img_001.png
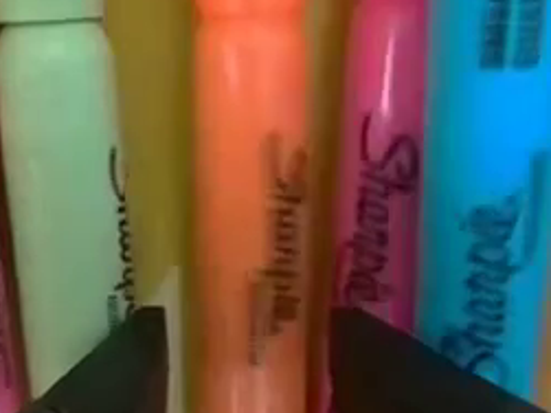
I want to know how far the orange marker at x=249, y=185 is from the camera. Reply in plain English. The range from the camera to the orange marker at x=249, y=185 is 9.5 cm.
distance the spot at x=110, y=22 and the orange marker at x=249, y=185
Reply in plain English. The vector from the spot at x=110, y=22 to the orange marker at x=249, y=185 has a length of 3.2 cm.
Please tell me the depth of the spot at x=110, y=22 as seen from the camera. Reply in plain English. The camera sees the spot at x=110, y=22 at a depth of 10.1 cm.
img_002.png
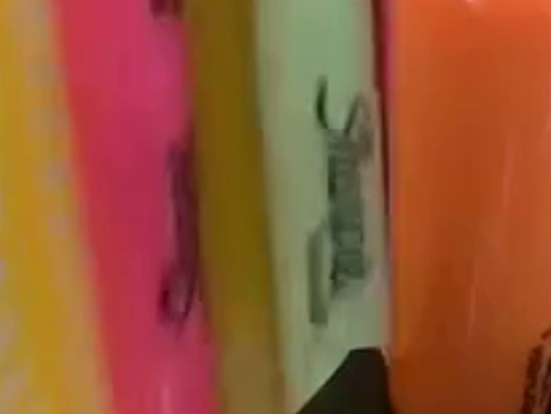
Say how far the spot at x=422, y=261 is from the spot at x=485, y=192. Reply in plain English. A string stretched from the spot at x=422, y=261 to the spot at x=485, y=192 would measure 1.0 cm.
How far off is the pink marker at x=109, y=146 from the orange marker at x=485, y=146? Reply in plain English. A straight line from the orange marker at x=485, y=146 to the pink marker at x=109, y=146 would be 6.7 cm long.
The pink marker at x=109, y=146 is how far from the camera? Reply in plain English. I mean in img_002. The pink marker at x=109, y=146 lies at roughly 12.1 cm from the camera.
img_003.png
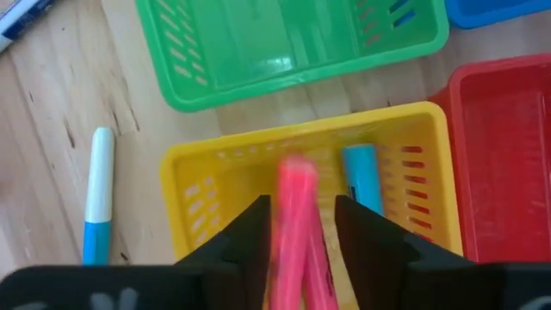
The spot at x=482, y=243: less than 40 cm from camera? Yes
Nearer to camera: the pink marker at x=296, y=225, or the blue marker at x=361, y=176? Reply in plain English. The nearer to the camera, of the pink marker at x=296, y=225 and the blue marker at x=361, y=176, is the pink marker.
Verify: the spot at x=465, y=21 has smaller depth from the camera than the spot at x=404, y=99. Yes
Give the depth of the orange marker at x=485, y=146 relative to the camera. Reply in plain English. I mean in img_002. The range from the camera to the orange marker at x=485, y=146 is 6.6 cm.
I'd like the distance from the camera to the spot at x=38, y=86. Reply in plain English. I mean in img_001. Relative to the camera, the spot at x=38, y=86 sits at a depth of 9.1 cm.
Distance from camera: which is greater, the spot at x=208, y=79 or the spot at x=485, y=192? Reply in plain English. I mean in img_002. Between the spot at x=208, y=79 and the spot at x=485, y=192, the object deeper in the scene is the spot at x=208, y=79.
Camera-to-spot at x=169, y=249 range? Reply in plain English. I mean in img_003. The photo places the spot at x=169, y=249 at a depth of 16.2 cm.
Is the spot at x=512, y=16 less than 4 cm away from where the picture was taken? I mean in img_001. No
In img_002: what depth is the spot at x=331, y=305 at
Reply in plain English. The spot at x=331, y=305 lies at roughly 12.6 cm from the camera.
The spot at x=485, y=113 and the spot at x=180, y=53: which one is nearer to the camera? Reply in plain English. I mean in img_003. For the spot at x=485, y=113 versus the spot at x=180, y=53, closer to the camera is the spot at x=180, y=53.
